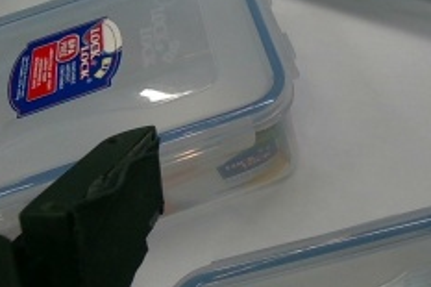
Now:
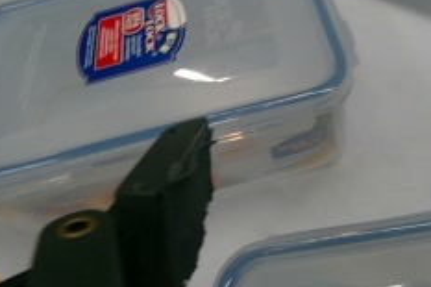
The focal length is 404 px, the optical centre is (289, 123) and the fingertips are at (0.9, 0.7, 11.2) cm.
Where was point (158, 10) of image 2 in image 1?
[93, 35]
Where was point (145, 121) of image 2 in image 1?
[82, 149]
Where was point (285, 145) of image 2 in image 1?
[233, 163]
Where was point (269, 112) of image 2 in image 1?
[208, 131]
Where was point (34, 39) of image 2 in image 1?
out of view
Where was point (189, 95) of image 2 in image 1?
[126, 119]
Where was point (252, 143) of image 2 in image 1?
[195, 164]
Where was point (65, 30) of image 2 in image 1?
out of view
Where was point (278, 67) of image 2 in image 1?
[216, 84]
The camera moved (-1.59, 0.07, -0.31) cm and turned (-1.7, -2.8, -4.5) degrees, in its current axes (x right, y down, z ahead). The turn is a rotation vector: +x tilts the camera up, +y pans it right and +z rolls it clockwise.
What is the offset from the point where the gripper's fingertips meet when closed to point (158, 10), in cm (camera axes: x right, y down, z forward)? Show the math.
In image 1: (93, 35)
Lens distortion: small
Without the rotation = (93, 35) rotated by (1.7, 2.8, 4.5) degrees = (123, 10)
Disparity in x = 123 - 158 = -35 px
Pixels from centre = 123 - 289 = -166 px
Depth = (focal length × move right - pixels from centre × move ahead) / disparity = (404 × (-1.59) - (-166) × (-0.31)) / (-35) = (-642.36 - 51.46) / (-35) = -693.82 / (-35) = 19.8 cm
Right of the camera = (x - centre x) × depth / focal length = (158 - 289) × 19.8 / 404 = -6.4 cm
Down from the camera = (y - centre y) × depth / focal length = (10 - 123) × 19.8 / 404 = -5.5 cm
Offset = (right, down, depth) - fingertips = (-6.4, -5.5, 19.8) - (0.9, 0.7, 11.2) = (-7.3, -6.2, 8.6) cm
If I closed now, would that point be between the fingertips? no
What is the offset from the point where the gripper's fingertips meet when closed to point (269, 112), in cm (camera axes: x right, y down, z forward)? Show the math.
In image 1: (208, 131)
Lens distortion: small
Without the rotation = (208, 131) rotated by (1.7, 2.8, 4.5) degrees = (228, 113)
Disparity in x = 228 - 269 = -41 px
Pixels from centre = 228 - 289 = -61 px
Depth = (focal length × move right - pixels from centre × move ahead) / disparity = (404 × (-1.59) - (-61) × (-0.31)) / (-41) = (-642.36 - 18.91) / (-41) = -661.27 / (-41) = 16.1 cm
Right of the camera = (x - centre x) × depth / focal length = (269 - 289) × 16.1 / 404 = -0.8 cm
Down from the camera = (y - centre y) × depth / focal length = (112 - 123) × 16.1 / 404 = -0.4 cm
Offset = (right, down, depth) - fingertips = (-0.8, -0.4, 16.1) - (0.9, 0.7, 11.2) = (-1.7, -1.1, 4.9) cm
If I closed now, would that point be between the fingertips? no
